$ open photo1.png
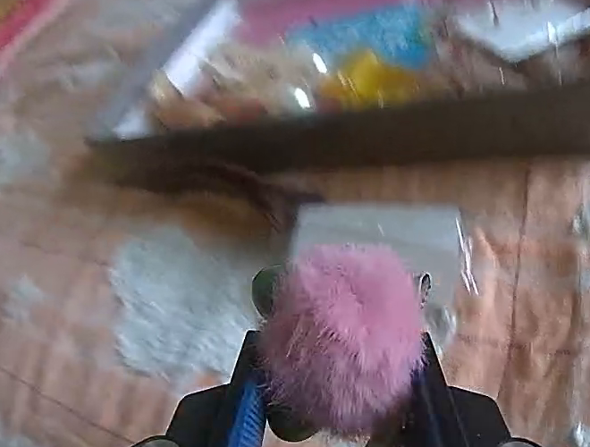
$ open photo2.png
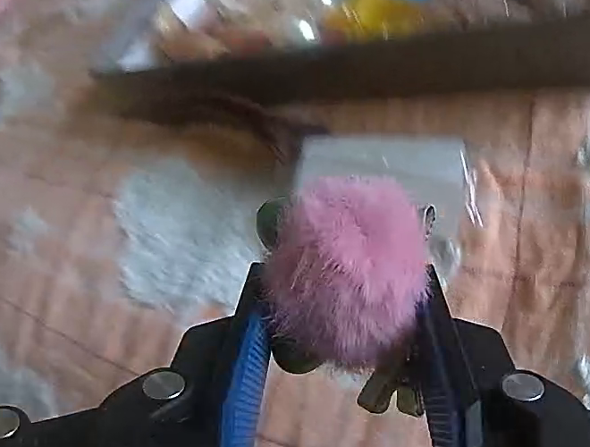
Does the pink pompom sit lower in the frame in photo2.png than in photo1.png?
No.
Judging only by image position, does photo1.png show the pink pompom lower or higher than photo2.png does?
Lower.
